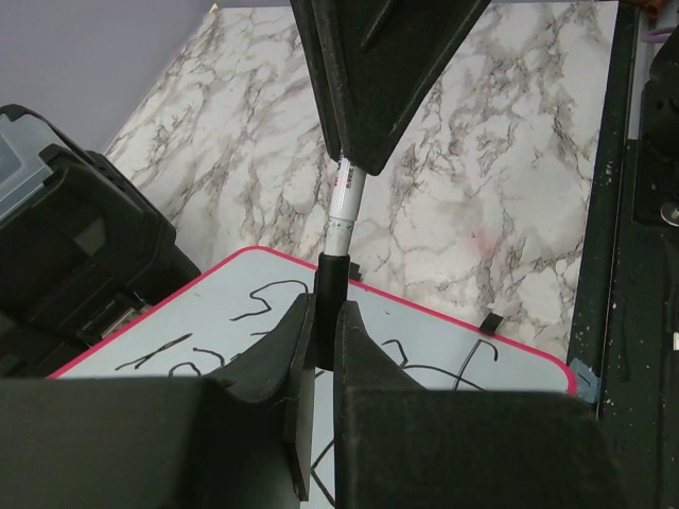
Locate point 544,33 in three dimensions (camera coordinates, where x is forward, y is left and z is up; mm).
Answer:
(574, -283, 316)

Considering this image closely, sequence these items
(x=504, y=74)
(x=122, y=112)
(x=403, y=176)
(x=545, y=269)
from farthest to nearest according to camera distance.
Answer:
(x=122, y=112)
(x=504, y=74)
(x=403, y=176)
(x=545, y=269)

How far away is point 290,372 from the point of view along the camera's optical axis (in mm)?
82

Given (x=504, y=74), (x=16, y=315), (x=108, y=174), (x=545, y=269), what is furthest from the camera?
(x=504, y=74)

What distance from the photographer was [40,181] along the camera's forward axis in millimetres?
330

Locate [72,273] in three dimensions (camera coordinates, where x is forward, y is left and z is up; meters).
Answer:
(0.362, 0.237, -0.012)

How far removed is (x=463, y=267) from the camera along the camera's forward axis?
1.423 ft

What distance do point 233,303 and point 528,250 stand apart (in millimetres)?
300

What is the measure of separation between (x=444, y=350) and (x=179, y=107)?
1.948 feet

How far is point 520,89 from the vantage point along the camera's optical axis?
53.3 centimetres

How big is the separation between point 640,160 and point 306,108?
42.7 centimetres

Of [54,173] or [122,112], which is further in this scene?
[122,112]

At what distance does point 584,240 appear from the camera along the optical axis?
1.380 feet

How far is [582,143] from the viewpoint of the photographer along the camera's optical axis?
472 mm

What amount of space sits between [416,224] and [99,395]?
45.6 centimetres

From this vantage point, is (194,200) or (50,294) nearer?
(50,294)

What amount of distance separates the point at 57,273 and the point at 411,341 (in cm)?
31.1

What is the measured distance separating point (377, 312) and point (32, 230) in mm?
295

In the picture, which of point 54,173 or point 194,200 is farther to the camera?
point 194,200

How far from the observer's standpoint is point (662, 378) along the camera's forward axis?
1.128 ft

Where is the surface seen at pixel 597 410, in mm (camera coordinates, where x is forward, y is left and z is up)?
(351, -218, -129)

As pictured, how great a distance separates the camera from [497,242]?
0.439m

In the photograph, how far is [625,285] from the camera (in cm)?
38.8
